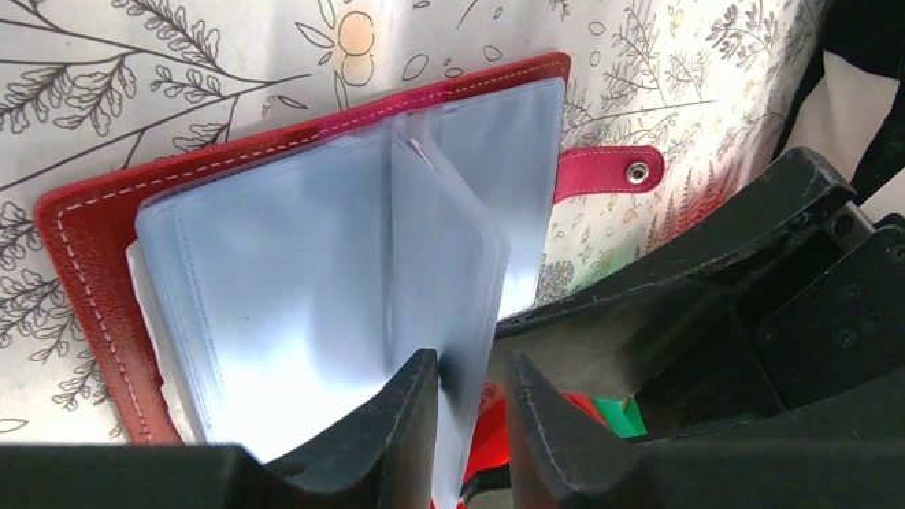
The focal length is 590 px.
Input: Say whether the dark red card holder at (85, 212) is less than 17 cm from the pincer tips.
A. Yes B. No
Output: A
